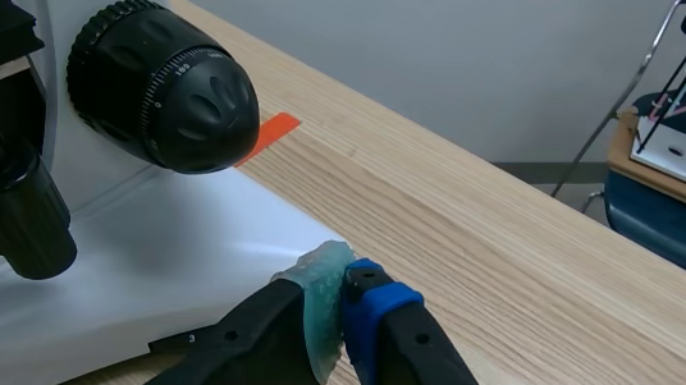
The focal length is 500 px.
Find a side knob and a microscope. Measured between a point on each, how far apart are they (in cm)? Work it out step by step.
Side knob: at (164, 86), depth ≈ 17.0 cm
Microscope: at (164, 239), depth ≈ 23.4 cm
Offset across the image ≈ 5.7 cm
Depth offset = 23.4 − 17.0 = 6.4 cm
Distance = √(offset across the image² + depth offset²) = √(5.7² + 6.4²) = 8.6 cm
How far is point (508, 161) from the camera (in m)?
1.419
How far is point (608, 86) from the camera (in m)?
1.187
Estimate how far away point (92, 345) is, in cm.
22.2
